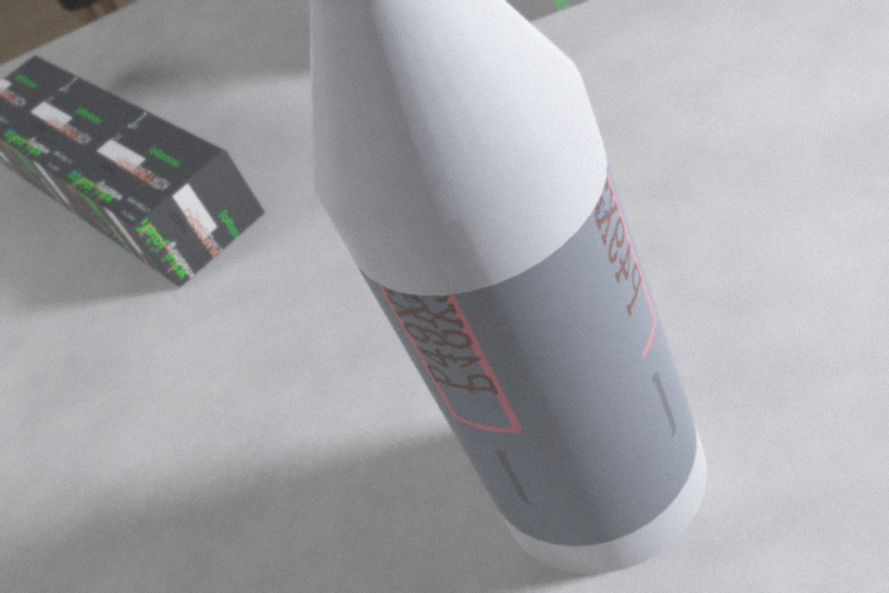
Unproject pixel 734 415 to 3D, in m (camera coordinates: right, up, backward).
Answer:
(0.084, -0.035, -0.326)

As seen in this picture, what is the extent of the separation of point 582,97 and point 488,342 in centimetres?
5.5

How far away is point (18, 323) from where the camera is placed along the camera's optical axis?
0.484 meters

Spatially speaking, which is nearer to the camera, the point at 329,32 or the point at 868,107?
the point at 329,32

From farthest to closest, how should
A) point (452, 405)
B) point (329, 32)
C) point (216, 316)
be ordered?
point (216, 316) > point (452, 405) > point (329, 32)

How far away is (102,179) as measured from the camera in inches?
18.43

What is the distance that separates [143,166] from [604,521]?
26.6 cm

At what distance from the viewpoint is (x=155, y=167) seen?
0.460 meters

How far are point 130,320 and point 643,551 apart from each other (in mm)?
247

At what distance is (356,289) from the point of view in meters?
0.422

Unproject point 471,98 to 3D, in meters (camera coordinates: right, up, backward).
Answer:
(0.005, 0.037, -0.208)

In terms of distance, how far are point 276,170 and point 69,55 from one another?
227 millimetres

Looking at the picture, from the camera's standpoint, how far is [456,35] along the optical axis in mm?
206

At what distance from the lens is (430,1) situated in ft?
0.666

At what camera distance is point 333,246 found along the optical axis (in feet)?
1.455

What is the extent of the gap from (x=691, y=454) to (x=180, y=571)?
168 millimetres

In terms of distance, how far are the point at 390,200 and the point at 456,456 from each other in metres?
0.152

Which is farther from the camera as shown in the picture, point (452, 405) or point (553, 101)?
point (452, 405)

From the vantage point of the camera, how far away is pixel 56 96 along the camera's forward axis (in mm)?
535

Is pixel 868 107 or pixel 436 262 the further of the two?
pixel 868 107

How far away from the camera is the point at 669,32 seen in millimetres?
462

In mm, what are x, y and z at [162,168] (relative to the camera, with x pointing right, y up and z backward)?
(-115, 52, -457)

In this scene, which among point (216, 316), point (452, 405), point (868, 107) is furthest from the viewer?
point (216, 316)
